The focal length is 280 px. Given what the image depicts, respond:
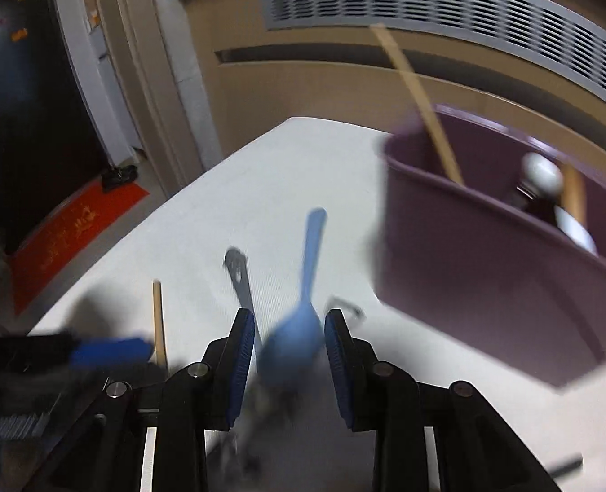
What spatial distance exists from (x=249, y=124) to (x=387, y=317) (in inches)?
17.43

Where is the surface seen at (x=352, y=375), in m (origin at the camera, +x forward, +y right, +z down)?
(0.078, 0.016, 0.040)

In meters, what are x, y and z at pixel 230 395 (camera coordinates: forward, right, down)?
(0.069, -0.020, 0.043)

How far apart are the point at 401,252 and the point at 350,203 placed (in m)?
0.120

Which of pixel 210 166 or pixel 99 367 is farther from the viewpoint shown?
pixel 210 166

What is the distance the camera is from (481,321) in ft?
0.403

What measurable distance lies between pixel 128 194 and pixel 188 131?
1032 mm

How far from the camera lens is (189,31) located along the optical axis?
379mm

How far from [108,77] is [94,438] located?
1.809 metres

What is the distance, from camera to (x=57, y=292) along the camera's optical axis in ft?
2.790

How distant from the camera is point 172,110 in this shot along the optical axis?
0.438 m

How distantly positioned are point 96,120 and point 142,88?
130.9 cm

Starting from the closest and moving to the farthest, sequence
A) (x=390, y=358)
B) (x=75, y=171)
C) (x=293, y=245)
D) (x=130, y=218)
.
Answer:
(x=390, y=358)
(x=293, y=245)
(x=130, y=218)
(x=75, y=171)

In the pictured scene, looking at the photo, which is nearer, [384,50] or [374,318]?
[374,318]

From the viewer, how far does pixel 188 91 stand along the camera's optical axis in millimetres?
450

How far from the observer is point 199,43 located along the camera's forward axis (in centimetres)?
39.4

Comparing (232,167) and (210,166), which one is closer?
(232,167)

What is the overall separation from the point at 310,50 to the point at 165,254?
323 mm

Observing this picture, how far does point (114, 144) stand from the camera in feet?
4.434

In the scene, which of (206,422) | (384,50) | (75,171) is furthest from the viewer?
(75,171)

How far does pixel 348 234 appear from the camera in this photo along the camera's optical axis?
0.220 metres

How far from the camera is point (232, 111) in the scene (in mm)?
482

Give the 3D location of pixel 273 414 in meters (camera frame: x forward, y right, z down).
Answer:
(0.134, -0.015, 0.095)
